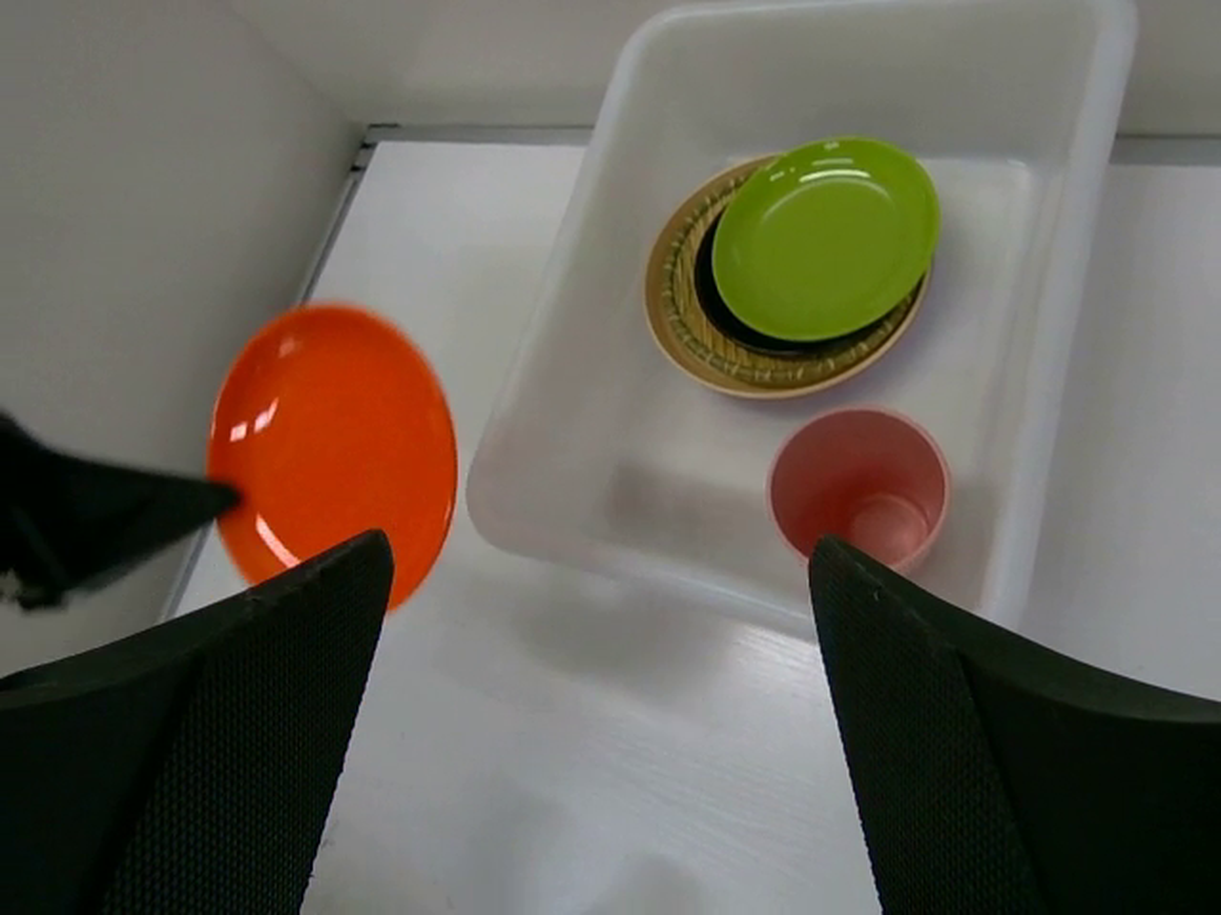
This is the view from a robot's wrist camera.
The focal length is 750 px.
- Which side edge of the image is the pink cup close to, left or right?
= right
- Someone sharing the camera's viewpoint is told to glance toward the pink cup. With 12 o'clock straight ahead, should they glance nearer 3 o'clock or 9 o'clock?
= 3 o'clock
- Should a planner that only sees the right half of the picture be able to grasp the lime green plate at <825, 239>?
= yes
